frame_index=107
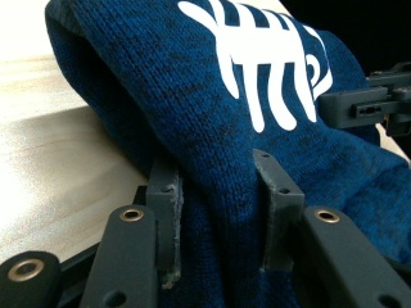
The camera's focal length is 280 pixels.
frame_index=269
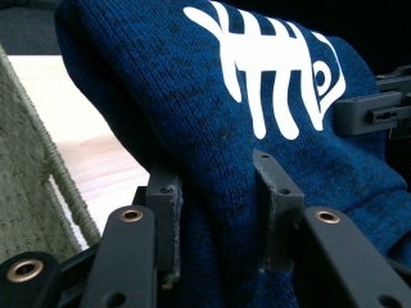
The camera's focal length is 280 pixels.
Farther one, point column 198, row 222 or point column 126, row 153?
Point column 126, row 153, by depth.
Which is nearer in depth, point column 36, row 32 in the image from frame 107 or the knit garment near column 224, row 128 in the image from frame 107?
The knit garment near column 224, row 128 in the image from frame 107, by the look of it.
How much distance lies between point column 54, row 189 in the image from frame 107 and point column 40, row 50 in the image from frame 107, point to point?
I get 69mm.
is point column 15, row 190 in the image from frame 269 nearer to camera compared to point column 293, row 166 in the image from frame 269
No
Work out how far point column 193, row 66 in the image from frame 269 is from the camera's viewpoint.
It's roughly 81mm from the lens.
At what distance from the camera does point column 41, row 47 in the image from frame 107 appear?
Its depth is about 126mm.
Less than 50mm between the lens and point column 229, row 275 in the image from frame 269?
No
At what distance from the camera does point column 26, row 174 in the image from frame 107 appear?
Around 96mm.
